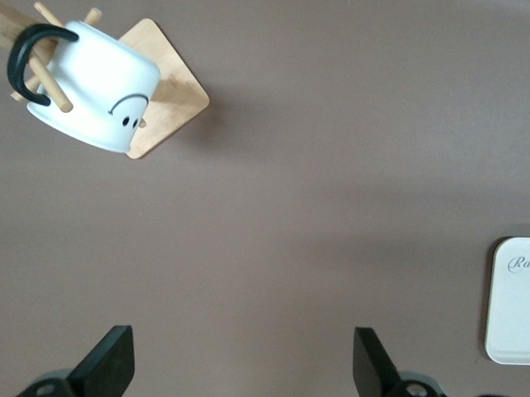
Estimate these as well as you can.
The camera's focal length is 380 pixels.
Operator: Which vertical adjustment, up or down in the camera picture, aims the jaws straight at the cup?
[a] down
[b] up
Robot: b
Operator: I need the distance from the fingertips to the handle at x=36, y=32.
[a] 9 cm
[b] 16 cm
[c] 27 cm
Robot: c
Operator: Compute the lateral displacement of the cup from the center of the fingertips.
[a] 12 cm left
[b] 12 cm right
Robot: a
Operator: What is the distance between the camera and the cup?
[a] 30 cm
[b] 62 cm
[c] 15 cm
[d] 7 cm
Robot: a
